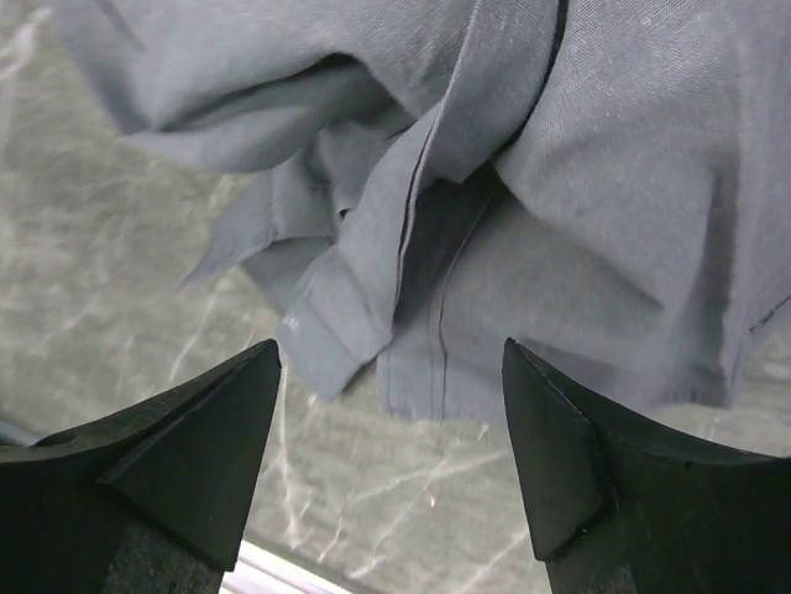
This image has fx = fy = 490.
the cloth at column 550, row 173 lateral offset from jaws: right: 4.1 centimetres
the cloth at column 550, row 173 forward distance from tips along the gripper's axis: 2.0 centimetres
